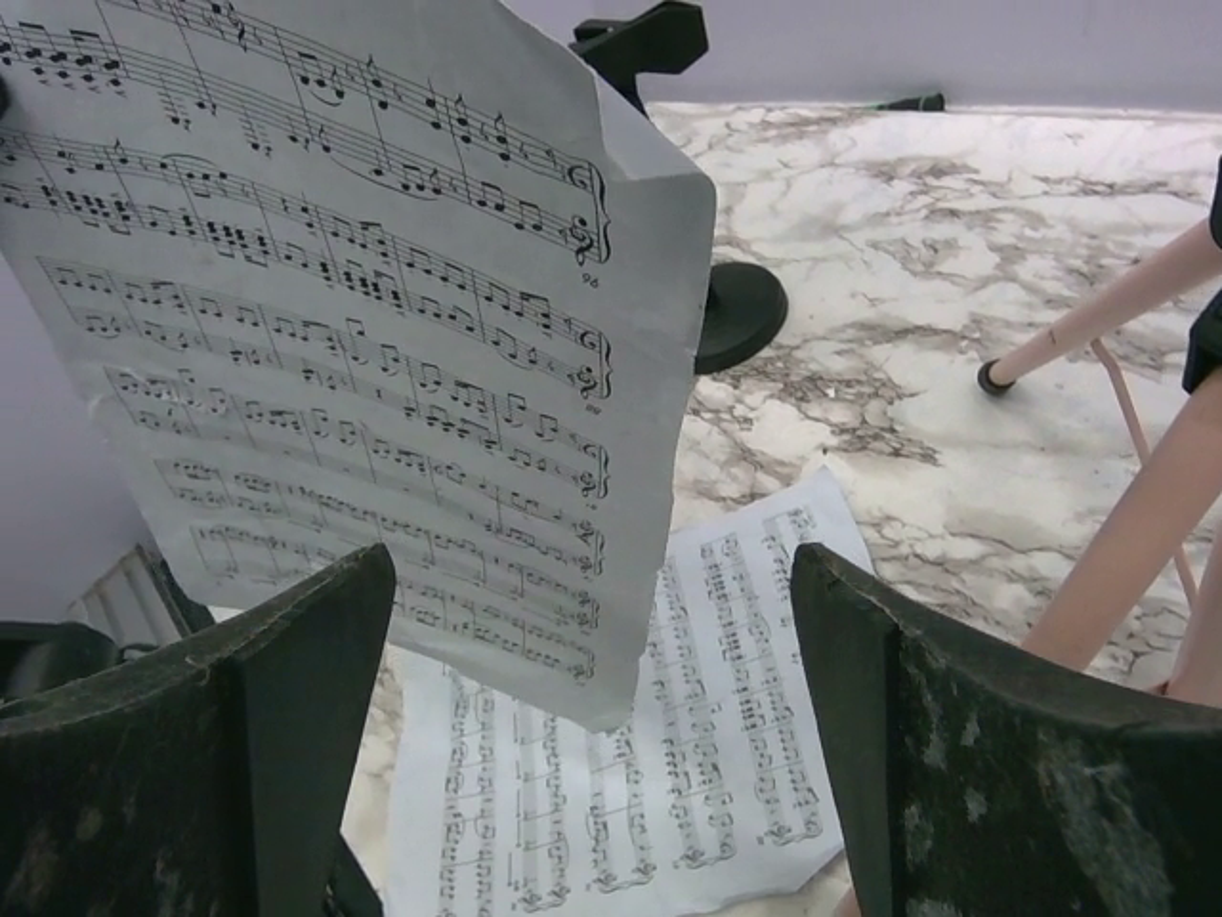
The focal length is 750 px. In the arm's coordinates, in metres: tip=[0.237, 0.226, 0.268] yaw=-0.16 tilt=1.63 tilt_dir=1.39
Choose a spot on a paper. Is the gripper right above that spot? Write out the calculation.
Paper: pixel (358, 262)
Going straight down, the gripper lands at: (832, 883)
Error right in the picture ≈ -0.047 m
Error up in the picture ≈ 0.078 m
Picture right, in the arm's axes = (cos(yaw), sin(yaw)) = (cos(-0.16), sin(-0.16)) = (0.987, -0.159)
Picture up, in the arm's axes = (-sin(yaw), cos(yaw)) = (0.159, 0.987)
Move = error right * picture right + error up * picture up = -0.047 * (0.987, -0.159) + 0.078 * (0.159, 0.987) = (-0.034, 0.084) m
New position = tip + move = (0.237, 0.226) + (-0.034, 0.084) = (0.203, 0.310) m
Length of the move = sqrt((-0.034)^2 + 0.084^2) = 0.091 m
Lined up (within 0.02 m)? 0.091 >= 0.02, so no
